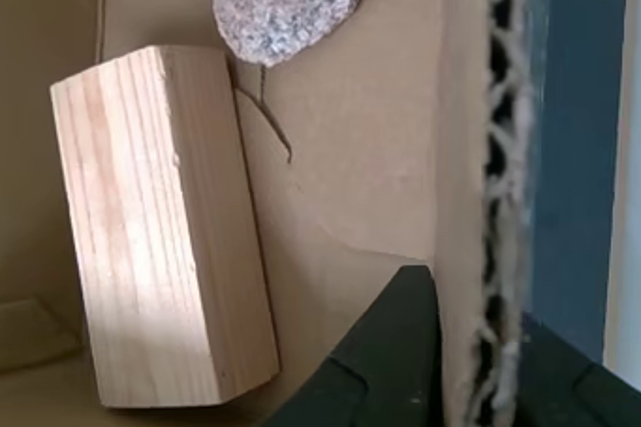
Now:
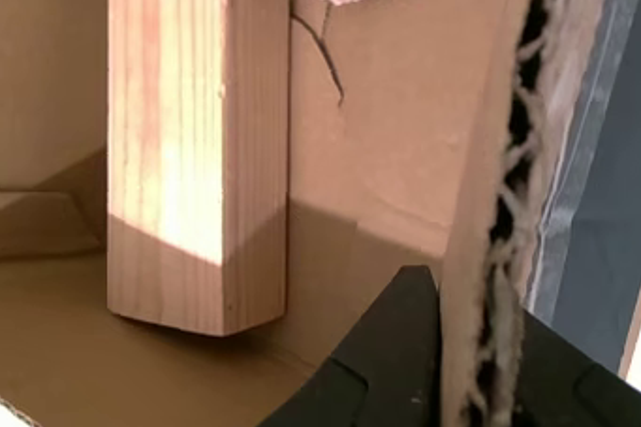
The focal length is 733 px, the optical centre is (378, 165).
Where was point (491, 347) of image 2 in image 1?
on the gripper
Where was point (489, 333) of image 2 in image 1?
on the gripper
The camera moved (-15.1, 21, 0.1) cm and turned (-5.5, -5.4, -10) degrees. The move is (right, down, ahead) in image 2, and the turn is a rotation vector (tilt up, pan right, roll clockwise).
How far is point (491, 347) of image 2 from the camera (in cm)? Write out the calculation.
Same point in image 1: it moves with the camera, so can't triangulate
Estimated depth ≈ 5.8 cm
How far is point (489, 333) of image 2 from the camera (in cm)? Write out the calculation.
Same point in image 1: it moves with the camera, so can't triangulate
Estimated depth ≈ 5.8 cm
